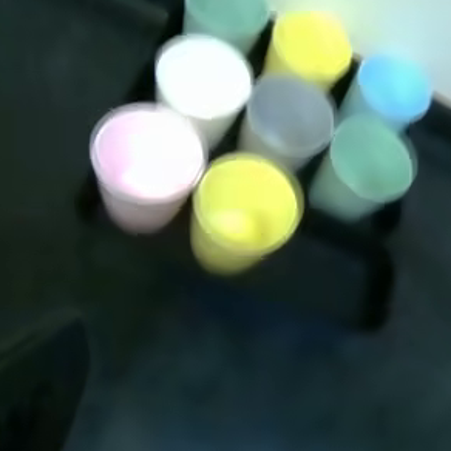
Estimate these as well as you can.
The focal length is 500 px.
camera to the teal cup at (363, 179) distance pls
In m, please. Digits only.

0.412

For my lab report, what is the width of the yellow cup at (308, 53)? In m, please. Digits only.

0.074

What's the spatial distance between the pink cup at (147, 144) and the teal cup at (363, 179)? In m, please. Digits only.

0.172

